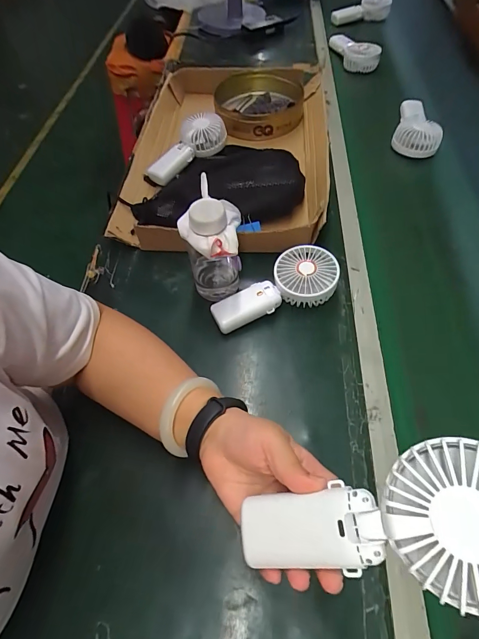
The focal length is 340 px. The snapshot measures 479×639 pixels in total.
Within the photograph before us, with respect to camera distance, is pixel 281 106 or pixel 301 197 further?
pixel 281 106

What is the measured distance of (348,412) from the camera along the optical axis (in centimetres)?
41.0

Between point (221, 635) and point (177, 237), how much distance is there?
461mm

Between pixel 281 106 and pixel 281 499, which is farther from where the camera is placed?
pixel 281 106

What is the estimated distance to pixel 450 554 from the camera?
6.98 inches

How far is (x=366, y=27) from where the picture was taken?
1034 mm

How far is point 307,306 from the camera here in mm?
483

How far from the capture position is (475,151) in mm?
744

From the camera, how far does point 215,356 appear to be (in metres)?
0.458

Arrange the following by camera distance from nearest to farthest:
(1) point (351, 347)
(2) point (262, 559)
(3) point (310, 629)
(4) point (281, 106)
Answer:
(2) point (262, 559) → (3) point (310, 629) → (1) point (351, 347) → (4) point (281, 106)

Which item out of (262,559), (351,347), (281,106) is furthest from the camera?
(281,106)

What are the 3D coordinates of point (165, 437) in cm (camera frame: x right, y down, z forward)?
(-7.0, 11.2, 32.5)

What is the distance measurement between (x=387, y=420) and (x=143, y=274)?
395mm

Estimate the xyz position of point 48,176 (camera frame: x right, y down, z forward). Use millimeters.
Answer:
(-990, -739, 1777)

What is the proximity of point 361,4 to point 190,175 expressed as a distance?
0.847m

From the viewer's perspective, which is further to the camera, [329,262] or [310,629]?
[329,262]

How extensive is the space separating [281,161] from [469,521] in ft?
1.774

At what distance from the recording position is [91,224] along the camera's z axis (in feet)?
5.980

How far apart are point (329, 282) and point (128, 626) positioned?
428 millimetres

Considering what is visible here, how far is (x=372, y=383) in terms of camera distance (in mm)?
430

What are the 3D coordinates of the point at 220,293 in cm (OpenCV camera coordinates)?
(-2.8, -3.7, 49.2)

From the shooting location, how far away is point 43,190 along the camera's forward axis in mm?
1804

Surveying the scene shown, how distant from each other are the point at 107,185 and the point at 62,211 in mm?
317
